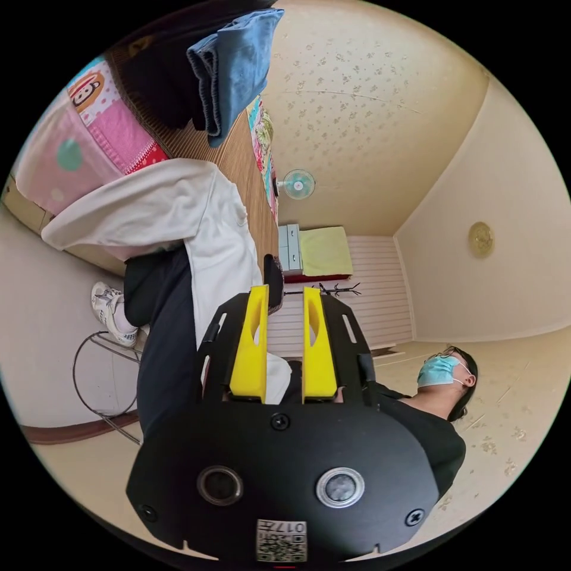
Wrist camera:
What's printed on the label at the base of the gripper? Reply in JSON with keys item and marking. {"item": "label on gripper base", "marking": "black and white QR-style code with a short printed number"}
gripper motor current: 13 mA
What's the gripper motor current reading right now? The gripper motor current is 13 mA.
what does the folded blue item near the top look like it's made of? Denim-like fabric
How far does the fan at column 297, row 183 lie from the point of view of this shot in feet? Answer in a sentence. From where the picture was taken, the fan at column 297, row 183 is about 6.7 ft away.
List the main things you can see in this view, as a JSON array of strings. ["gripper with yellow fingers", "person in a face mask", "folded blue fabric", "white cloth or garment", "pink patterned fabric", "fan", "white sneaker", "ceiling light", "drawer unit"]
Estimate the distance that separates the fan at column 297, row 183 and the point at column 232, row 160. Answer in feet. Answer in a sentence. The actual distance between the fan at column 297, row 183 and the point at column 232, row 160 is close to 5.7 ft.
